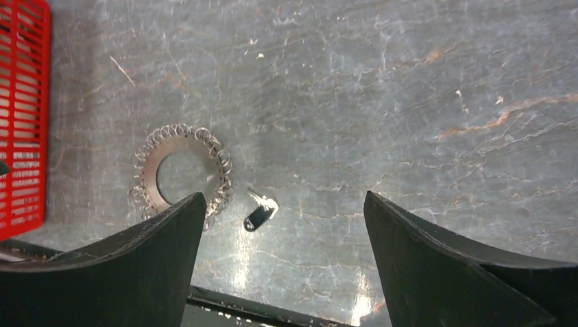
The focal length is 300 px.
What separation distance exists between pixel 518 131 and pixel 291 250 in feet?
1.064

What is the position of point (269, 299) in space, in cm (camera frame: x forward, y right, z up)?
(41.7, -2.8, -19.4)

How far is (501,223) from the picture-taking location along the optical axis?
359 millimetres

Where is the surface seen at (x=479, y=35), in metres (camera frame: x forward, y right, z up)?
(0.365, 0.238, 0.160)

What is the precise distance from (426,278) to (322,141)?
325 mm

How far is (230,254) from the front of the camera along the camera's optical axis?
429 mm

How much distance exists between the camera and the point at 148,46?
459 mm

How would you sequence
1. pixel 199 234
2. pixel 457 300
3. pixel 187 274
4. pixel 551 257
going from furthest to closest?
1. pixel 551 257
2. pixel 199 234
3. pixel 187 274
4. pixel 457 300

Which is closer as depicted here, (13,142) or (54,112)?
(13,142)

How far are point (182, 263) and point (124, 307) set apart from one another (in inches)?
1.68

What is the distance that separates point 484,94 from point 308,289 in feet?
1.117

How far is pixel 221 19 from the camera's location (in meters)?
0.435

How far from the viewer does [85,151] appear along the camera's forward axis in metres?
0.482

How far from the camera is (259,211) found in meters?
0.416

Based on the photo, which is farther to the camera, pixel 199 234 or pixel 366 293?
pixel 366 293

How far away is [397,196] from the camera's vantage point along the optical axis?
0.383m

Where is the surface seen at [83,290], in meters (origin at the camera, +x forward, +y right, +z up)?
(0.061, -0.043, -0.027)

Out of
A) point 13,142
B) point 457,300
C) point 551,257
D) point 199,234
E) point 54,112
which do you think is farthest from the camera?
point 54,112

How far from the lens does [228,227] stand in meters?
0.430

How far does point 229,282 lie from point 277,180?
0.547 ft

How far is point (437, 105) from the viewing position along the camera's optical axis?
37.4cm

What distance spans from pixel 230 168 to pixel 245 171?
2.2 centimetres

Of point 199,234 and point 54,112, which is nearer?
point 199,234
